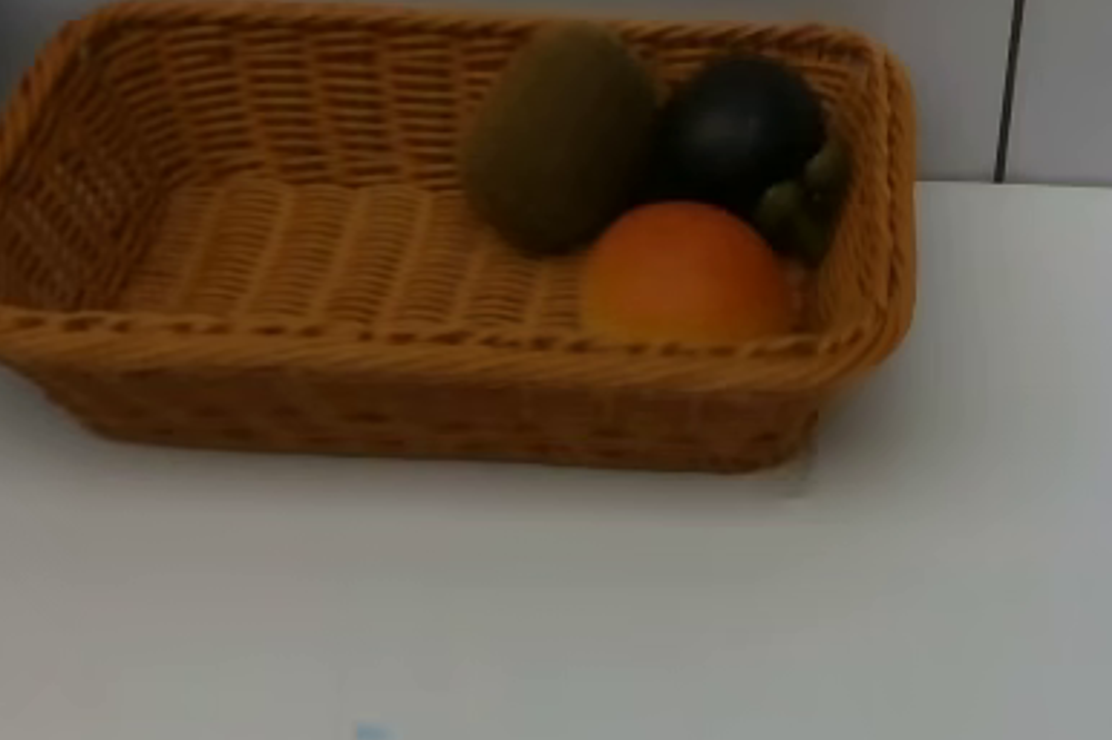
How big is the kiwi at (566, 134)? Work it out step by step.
Physical span: about 8.5 cm
Opposite edges: (495, 230), (630, 50)
Apparent span = sqrt((630 - 495)^2 + (230 - 50)^2) = 225 px
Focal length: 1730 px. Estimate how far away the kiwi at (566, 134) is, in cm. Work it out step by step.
Depth = focal length * physical span / apparent span = 1730 * 8.5 / 225 = 65.4 cm
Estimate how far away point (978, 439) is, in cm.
62.3
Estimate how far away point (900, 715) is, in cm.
53.3
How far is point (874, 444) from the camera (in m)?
0.620
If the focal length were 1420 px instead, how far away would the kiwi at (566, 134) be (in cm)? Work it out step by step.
Depth = focal length * physical span / apparent span = 1420 * 8.5 / 225 = 53.6 cm
